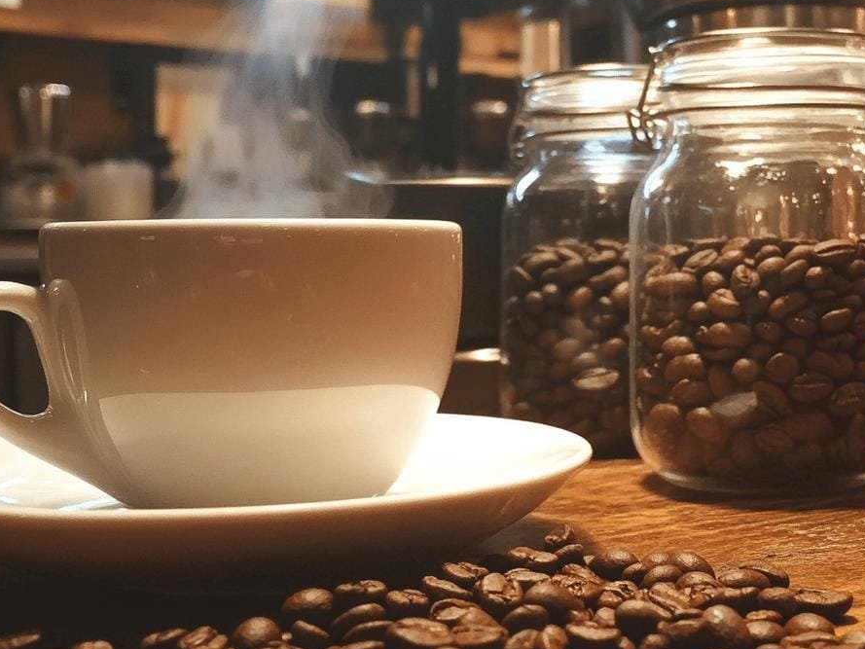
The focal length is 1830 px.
Question: Am I right that the white coffee cup at (228,356) is closer to the camera than the metal clasp at (644,114), or not? (yes/no)
Answer: Yes.

Question: Find how much deeper the glass jar lid at (770,69) is than the white saucer at (220,540) in this image. (Unit: centimeters) Digits only.
Answer: 15.8

Question: For this image, determine the depth of the spot at pixel (471,377). (Unit: centimeters) Digits only.
Answer: 78.6

Question: The spot at pixel (550,162) is how far from the camera in centimeters? Digits only.
Answer: 65.6

Question: Work out how far the spot at pixel (703,155) is from the camera's viewpoint. (Unit: centimeters) Digits only.
Answer: 57.4

Question: What's the spatial distance between the glass jar lid at (770,69) and the metal clasp at (644,114) in centimeters? Digits only.
Answer: 4.9

Question: What's the camera depth reading for the spot at pixel (796,86) in centimeters? Digits only.
Answer: 55.1

